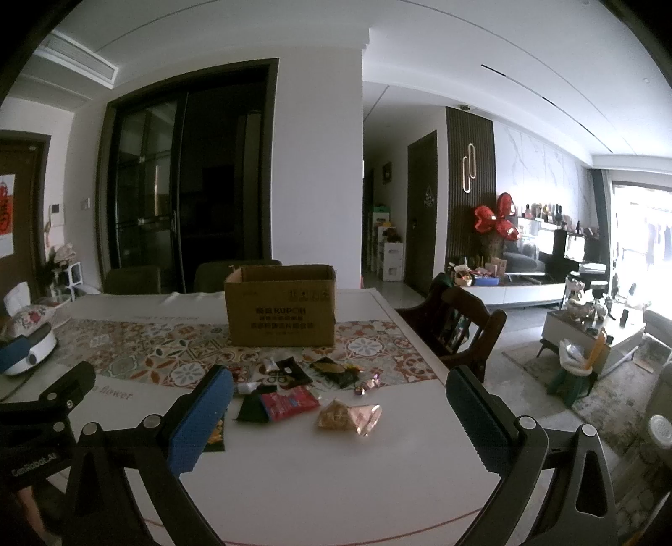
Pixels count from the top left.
Query: Please give distance of the surface at [321, 245] from the surface at [202, 358].
Result: 1.277 meters
Query: Now find how far the surface at [137, 320] is from the surface at [348, 206].
Result: 1.364 meters
Query: please estimate depth for the surface at [129, 271]
Result: 0.877 meters
Query: Compute the depth of the surface at [348, 206] in camera coordinates.
Result: 1.615 meters
Query: does the surface at [137, 320] sit closer to the lens than the surface at [202, 358] does
Result: no
Query: Which lies at a shorter distance from the camera: the surface at [321, 245] or the surface at [310, 420]?
Result: the surface at [310, 420]
Query: Need depth of the surface at [157, 126] from the camera.
Result: 1.320 meters
Query: what's the real distance the surface at [310, 420] to the surface at [129, 271]
Result: 1.085 meters
